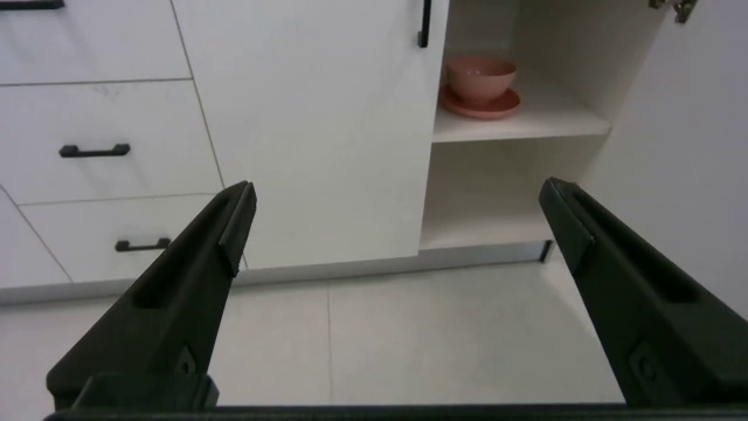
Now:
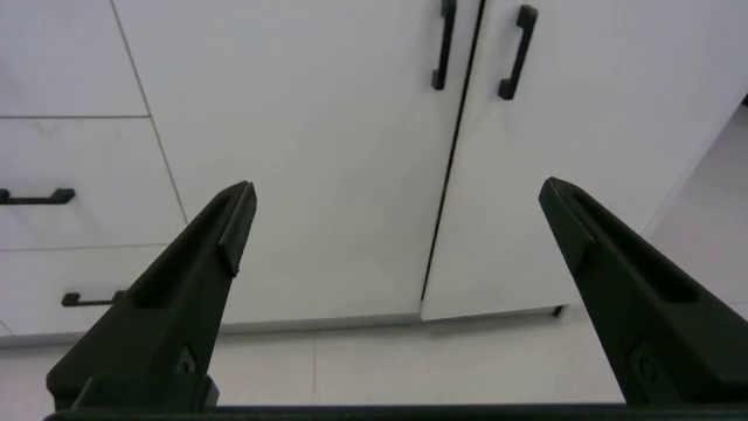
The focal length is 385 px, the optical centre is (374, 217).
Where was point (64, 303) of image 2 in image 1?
[117, 248]
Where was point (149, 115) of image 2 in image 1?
[191, 77]
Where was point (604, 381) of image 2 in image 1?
[585, 312]
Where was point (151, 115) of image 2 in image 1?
[193, 77]
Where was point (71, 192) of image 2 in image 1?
[127, 146]
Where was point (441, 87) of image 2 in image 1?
[424, 44]
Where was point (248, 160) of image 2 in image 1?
[270, 114]
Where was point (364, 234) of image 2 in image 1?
[367, 180]
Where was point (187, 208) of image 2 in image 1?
[221, 163]
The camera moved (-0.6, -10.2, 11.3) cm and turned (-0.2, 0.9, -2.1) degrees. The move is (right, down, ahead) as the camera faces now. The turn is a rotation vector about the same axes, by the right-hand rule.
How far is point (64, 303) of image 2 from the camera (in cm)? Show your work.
Match in image 1: (117, 248)
Lens distortion: small
Without the rotation = (117, 248) rotated by (0.2, -0.9, 2.1) degrees = (107, 237)
Shift in y = 237 − 303 = -66 px
Pixels from centre = 237 − 217 = 20 px
Depth = (focal length × move down − pixels from centre × move ahead) / shift = (385 × (-10.2) − 20 × 11.3) / (-66) = (-3927 − 226) / (-66) = -4153 / (-66) = 62.9 cm
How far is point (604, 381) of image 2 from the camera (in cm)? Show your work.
Match in image 1: (585, 312)
Lens distortion: small
Without the rotation = (585, 312) rotated by (0.2, -0.9, 2.1) degrees = (573, 317)
Shift in y = 317 − 381 = -64 px
Pixels from centre = 317 − 217 = 100 px
Depth = (focal length × move down − pixels from centre × move ahead) / shift = (385 × (-10.2) − 100 × 11.3) / (-64) = (-3927 − 1130) / (-64) = -5057 / (-64) = 79.0 cm
